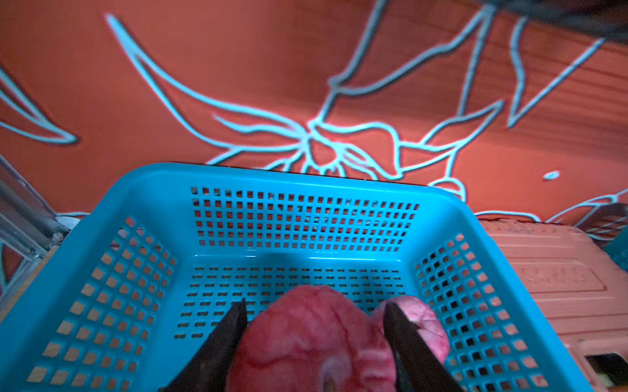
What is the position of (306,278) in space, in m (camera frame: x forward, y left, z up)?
(0.262, 0.013, -0.100)

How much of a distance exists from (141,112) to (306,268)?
221mm

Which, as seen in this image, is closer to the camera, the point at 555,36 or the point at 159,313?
the point at 555,36

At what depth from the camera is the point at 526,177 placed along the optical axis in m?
0.285

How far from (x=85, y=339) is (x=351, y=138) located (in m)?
0.251

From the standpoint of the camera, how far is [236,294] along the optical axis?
240 mm

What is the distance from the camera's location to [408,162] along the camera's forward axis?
250mm

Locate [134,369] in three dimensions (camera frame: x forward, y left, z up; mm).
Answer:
(177, 147, -136)

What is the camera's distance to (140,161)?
21.9 centimetres

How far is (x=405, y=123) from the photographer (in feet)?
0.701

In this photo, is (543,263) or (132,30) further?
(543,263)

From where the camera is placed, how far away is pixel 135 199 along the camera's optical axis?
7.38 inches

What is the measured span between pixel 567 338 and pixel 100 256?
0.421 meters

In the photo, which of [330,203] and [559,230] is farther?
[559,230]

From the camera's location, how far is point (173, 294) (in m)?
0.225

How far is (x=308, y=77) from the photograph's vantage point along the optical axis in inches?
6.96

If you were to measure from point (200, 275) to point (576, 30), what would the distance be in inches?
15.58

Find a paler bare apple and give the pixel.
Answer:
[419, 322]
